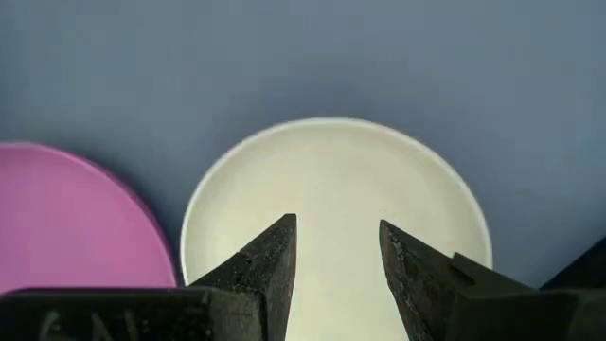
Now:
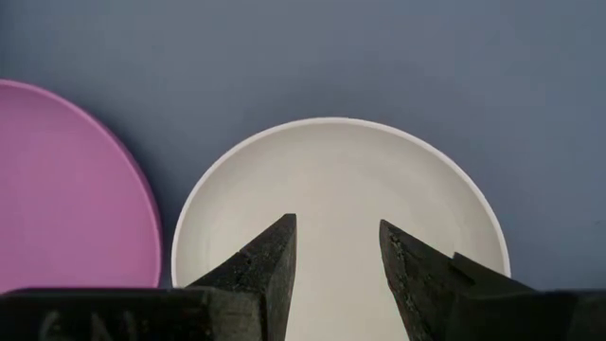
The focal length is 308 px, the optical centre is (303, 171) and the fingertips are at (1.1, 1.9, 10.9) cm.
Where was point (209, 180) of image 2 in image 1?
[207, 187]
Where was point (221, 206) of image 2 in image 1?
[219, 212]
